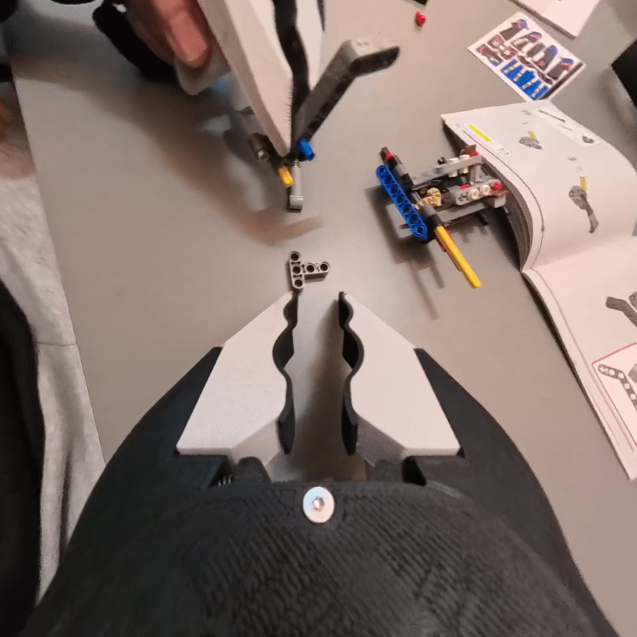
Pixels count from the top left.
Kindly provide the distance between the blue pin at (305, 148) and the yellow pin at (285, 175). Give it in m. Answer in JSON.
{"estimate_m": 0.016}

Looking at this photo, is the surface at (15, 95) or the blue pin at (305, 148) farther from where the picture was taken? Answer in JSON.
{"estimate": "surface at (15, 95)"}

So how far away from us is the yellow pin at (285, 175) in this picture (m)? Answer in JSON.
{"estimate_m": 0.126}

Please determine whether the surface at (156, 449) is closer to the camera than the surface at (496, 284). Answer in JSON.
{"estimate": true}

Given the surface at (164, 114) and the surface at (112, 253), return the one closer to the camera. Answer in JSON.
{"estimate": "surface at (112, 253)"}

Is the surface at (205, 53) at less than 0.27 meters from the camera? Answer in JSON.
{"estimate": true}

